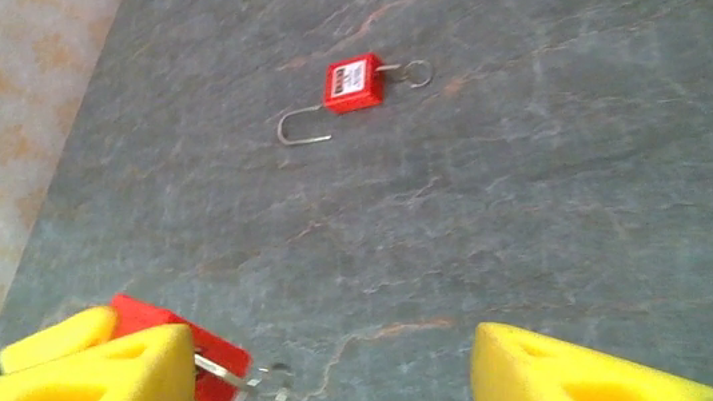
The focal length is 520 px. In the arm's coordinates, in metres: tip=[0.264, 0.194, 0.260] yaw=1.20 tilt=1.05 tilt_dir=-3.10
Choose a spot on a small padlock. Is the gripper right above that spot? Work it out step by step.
Small padlock: pixel (354, 88)
Where the gripper would land: (594, 389)
Gap right in the picture ≈ -0.125 m
Gap up in the picture ≈ 0.221 m
Picture right, in the arm's axes = (cos(yaw), sin(yaw)) = (cos(1.20), sin(1.20)) = (0.362, 0.932)
Picture up, in the arm's axes = (-sin(yaw), cos(yaw)) = (-0.932, 0.362)
Move = gap right × picture right + gap up × picture up = -0.125 × (0.362, 0.932) + 0.221 × (-0.932, 0.362) = (-0.251, -0.036) m
Target = tip + move = (0.264, 0.194) + (-0.251, -0.036) = (0.013, 0.158) m
Distance to move = √((-0.251)² + (-0.036)²) = 0.254 m
Lined up (within 0.02 m)? 0.254 ≥ 0.02, so no
